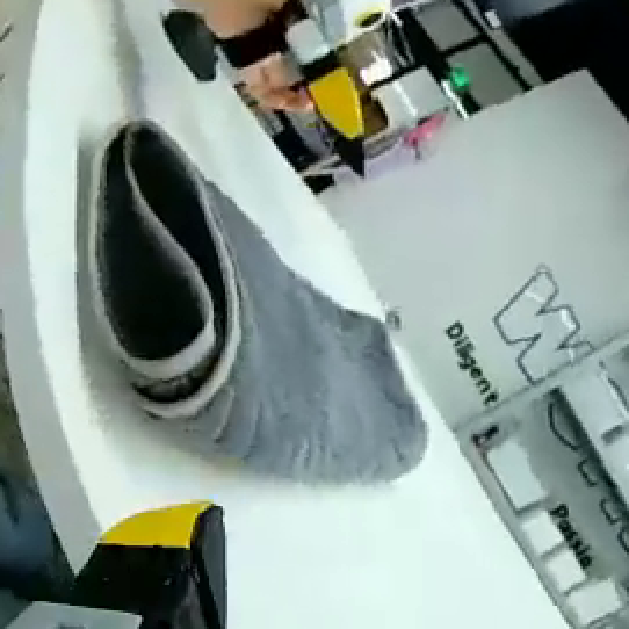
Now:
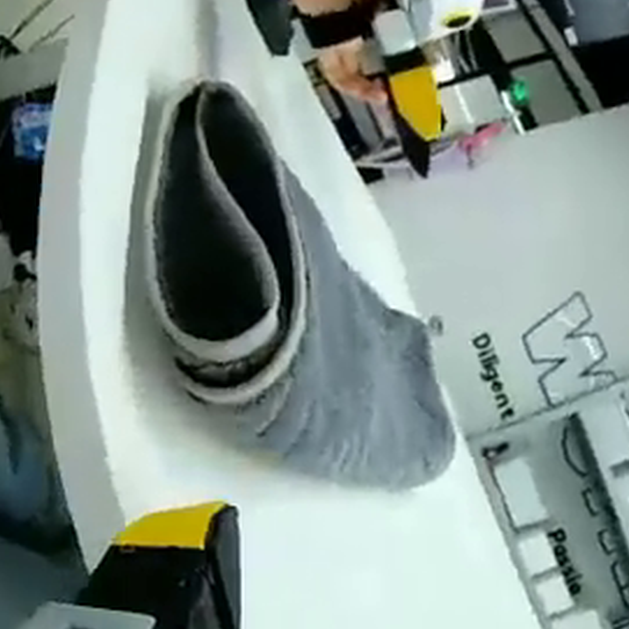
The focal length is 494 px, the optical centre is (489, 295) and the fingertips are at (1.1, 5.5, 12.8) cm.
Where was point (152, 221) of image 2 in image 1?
[95, 262]
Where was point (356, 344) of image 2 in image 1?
[308, 349]
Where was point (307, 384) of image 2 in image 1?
[251, 388]
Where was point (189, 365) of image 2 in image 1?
[143, 387]
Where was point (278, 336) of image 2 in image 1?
[216, 347]
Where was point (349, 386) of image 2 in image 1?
[302, 391]
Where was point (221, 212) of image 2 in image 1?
[156, 242]
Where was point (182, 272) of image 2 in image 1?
[128, 304]
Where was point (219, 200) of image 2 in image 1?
[153, 232]
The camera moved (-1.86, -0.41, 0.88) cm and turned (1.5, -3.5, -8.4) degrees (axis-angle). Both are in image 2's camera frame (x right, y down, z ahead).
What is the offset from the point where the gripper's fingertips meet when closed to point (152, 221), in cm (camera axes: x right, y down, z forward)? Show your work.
In image 1: (95, 262)
Lens distortion: too large to triangulate
Estimated depth ≈ 14.3 cm
Right of the camera ≈ -11.9 cm
Down from the camera ≈ -2.6 cm
From the fingertips = (right, down, depth) − fingertips = (-11.9, -2.6, 14.3) − (1.1, 5.5, 12.8) = (-13.0, -8.1, 1.5) cm
Would closing now pinch that exact spot? no
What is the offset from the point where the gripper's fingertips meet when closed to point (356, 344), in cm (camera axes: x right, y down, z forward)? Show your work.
In image 1: (308, 349)
Lens distortion: too large to triangulate
Estimated depth ≈ 28.5 cm
Right of the camera ≈ -7.9 cm
Down from the camera ≈ 2.9 cm
From the fingertips = (right, down, depth) − fingertips = (-7.9, 2.9, 28.5) − (1.1, 5.5, 12.8) = (-9.0, -2.6, 15.7) cm
Would closing now pinch that exact spot? no
